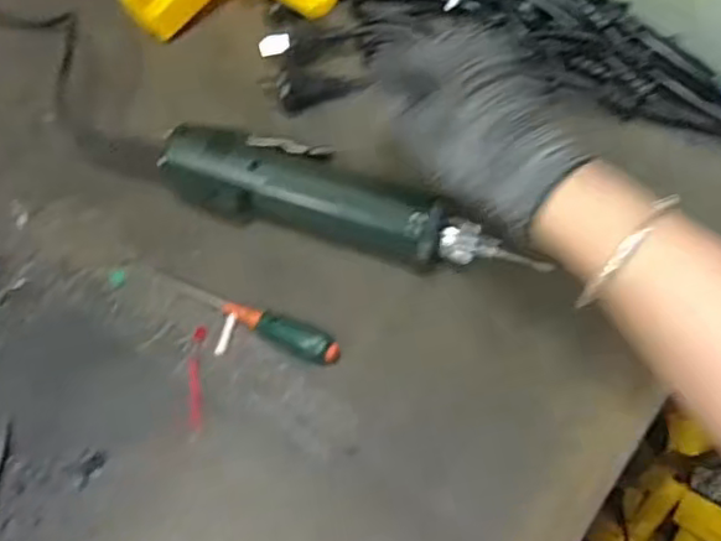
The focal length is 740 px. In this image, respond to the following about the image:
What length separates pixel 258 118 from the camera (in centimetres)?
52.8

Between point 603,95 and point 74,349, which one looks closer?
point 74,349

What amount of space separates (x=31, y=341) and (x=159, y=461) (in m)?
0.112

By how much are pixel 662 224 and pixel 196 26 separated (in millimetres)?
388

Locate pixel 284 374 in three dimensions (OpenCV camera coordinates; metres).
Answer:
(-0.045, 0.062, 0.433)

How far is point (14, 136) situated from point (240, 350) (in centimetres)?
22.8

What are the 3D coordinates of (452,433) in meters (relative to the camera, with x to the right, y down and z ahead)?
(0.053, 0.095, 0.420)

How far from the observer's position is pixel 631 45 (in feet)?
1.796

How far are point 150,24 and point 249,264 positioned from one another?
0.739 feet

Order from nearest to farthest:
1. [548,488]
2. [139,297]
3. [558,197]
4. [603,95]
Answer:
[558,197]
[548,488]
[139,297]
[603,95]

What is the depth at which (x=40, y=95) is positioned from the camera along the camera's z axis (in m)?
0.527

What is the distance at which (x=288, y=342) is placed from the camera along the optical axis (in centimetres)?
43.8

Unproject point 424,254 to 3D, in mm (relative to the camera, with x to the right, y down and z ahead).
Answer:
(40, -9, 452)

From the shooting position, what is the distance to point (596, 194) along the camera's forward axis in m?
0.365

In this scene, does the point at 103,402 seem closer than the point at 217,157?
Yes

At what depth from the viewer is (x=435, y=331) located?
0.449m

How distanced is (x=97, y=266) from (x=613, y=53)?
0.394 meters

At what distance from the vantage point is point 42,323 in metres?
0.446

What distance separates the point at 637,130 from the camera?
21.59 inches

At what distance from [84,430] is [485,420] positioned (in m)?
0.226

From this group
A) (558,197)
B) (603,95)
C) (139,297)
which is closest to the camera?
(558,197)

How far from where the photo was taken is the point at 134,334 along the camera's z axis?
0.441m

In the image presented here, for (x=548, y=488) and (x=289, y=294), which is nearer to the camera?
(x=548, y=488)
